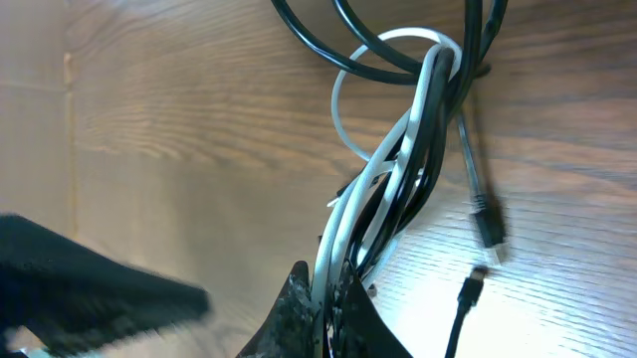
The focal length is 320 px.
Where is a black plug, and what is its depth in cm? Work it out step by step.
Pixel: (488, 215)
Endpoints: (481, 194), (503, 262)
Size in the image = sqrt((503 - 481)**2 + (262 - 194)**2) = 71 px
True size ~ 4.3 cm
Distance = focal length * true size / size in the image = 320 * 4.3 / 71 = 19.4 cm
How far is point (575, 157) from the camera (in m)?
0.17
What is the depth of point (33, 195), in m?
0.71
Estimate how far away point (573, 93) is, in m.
0.17
